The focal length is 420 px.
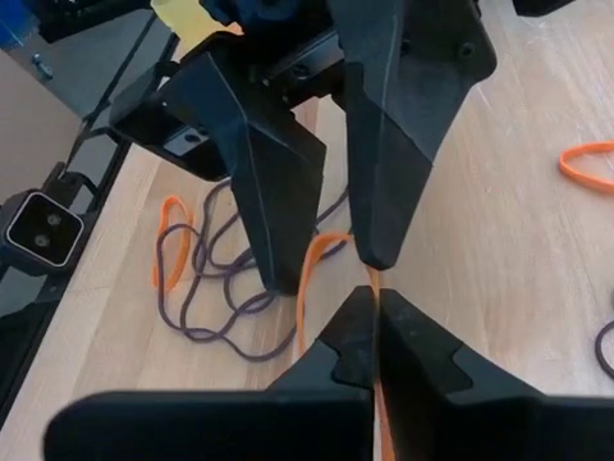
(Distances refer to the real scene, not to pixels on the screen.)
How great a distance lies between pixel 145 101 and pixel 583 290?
19.7cm

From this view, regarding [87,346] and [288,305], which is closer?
[288,305]

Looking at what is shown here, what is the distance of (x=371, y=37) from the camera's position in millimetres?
103

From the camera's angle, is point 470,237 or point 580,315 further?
point 470,237

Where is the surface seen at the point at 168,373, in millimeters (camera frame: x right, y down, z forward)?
(-75, 77, 230)

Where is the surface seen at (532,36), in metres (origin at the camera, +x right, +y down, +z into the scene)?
(0.152, -0.131, 0.266)

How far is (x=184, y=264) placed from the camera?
0.272 m

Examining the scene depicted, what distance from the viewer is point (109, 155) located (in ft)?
1.291

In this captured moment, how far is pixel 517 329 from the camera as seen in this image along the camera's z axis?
0.559ft

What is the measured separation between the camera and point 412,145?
4.21 inches

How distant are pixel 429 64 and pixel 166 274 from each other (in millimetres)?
212

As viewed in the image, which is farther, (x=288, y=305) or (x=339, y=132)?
(x=339, y=132)

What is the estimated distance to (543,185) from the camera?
203 mm

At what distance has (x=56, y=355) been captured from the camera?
271 millimetres

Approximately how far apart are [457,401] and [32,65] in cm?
334.6

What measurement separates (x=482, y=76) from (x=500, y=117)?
131 mm

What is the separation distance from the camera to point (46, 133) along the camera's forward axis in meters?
2.154

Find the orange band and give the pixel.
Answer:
[372,284]
